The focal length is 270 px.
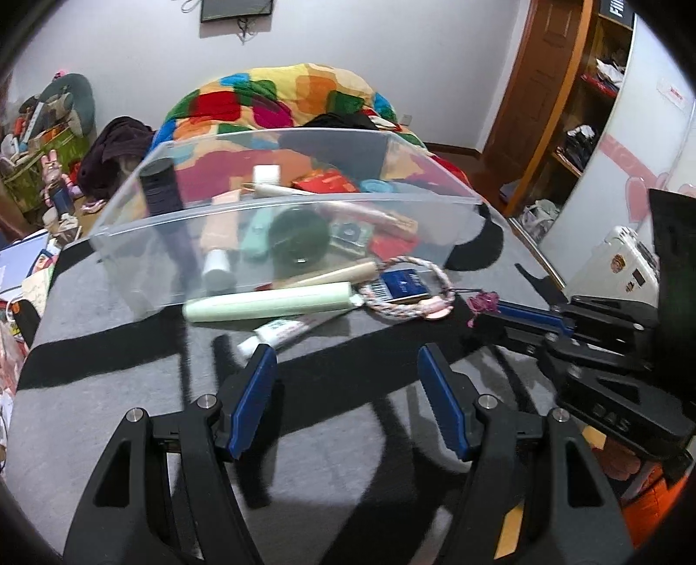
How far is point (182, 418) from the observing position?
0.061 meters

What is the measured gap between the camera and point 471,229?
0.280m

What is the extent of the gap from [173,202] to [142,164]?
83 mm

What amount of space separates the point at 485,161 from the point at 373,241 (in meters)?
2.497

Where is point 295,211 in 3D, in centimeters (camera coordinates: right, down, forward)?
(-2.8, -3.7, 13.7)

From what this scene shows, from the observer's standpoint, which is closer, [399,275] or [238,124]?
[399,275]

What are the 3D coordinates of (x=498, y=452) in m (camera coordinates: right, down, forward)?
(0.039, 0.044, 0.050)

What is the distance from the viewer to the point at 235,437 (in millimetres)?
63

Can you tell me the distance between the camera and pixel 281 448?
0.111 metres

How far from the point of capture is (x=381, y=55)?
4.216 feet

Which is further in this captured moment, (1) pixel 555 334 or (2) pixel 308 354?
(2) pixel 308 354

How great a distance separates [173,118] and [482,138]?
2460 mm

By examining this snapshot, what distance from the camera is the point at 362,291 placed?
0.601 feet

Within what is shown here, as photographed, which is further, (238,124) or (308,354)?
(238,124)

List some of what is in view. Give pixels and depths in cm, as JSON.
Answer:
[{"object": "white tube", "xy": [283, 333], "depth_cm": 14.6}]

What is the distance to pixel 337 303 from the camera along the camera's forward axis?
5.77 inches

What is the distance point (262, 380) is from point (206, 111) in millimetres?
786

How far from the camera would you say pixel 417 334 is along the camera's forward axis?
0.170 metres
